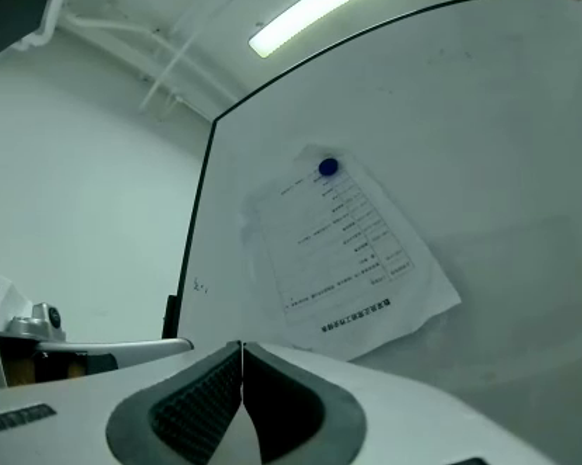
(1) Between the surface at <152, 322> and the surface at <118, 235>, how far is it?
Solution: Between the surface at <118, 235> and the surface at <152, 322>, the distance is 2.6ft.
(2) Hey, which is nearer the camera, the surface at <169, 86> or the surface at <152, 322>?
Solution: Of the two, the surface at <169, 86> and the surface at <152, 322>, the one nearest the camera is the surface at <152, 322>.
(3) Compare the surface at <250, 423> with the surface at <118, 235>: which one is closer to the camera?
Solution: Comparing the surface at <250, 423> with the surface at <118, 235>, the nearer to the camera is the surface at <250, 423>.
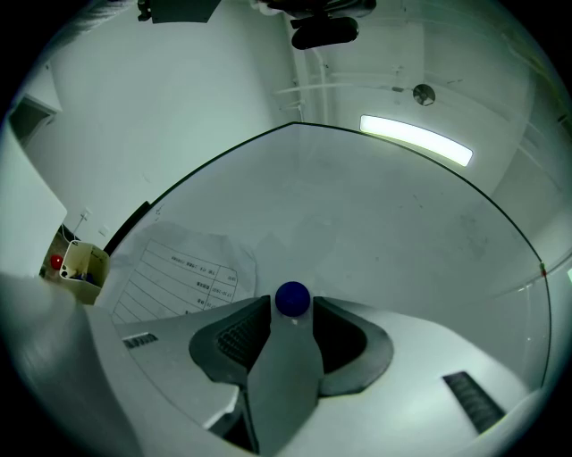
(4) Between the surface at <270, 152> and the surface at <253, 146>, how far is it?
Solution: Between the surface at <253, 146> and the surface at <270, 152>, the distance is 0.3ft.
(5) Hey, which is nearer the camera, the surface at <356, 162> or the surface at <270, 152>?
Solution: Of the two, the surface at <356, 162> and the surface at <270, 152>, the one nearest the camera is the surface at <356, 162>.
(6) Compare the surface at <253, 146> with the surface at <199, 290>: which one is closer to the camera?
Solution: Comparing the surface at <253, 146> with the surface at <199, 290>, the nearer to the camera is the surface at <199, 290>.
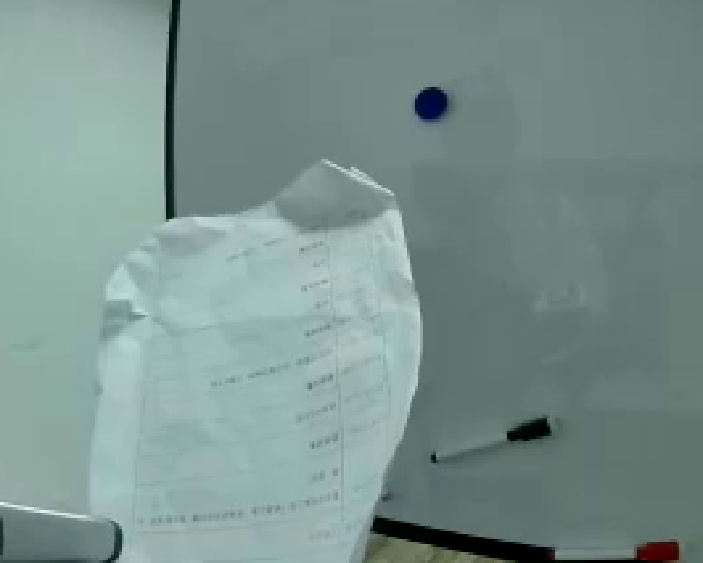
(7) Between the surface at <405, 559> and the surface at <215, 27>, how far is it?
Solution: Between the surface at <215, 27> and the surface at <405, 559>, the distance is 6.6ft.
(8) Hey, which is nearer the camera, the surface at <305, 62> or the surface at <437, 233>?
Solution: Of the two, the surface at <305, 62> and the surface at <437, 233>, the one nearest the camera is the surface at <437, 233>.
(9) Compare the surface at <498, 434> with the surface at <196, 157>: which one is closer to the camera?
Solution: Comparing the surface at <498, 434> with the surface at <196, 157>, the nearer to the camera is the surface at <498, 434>.
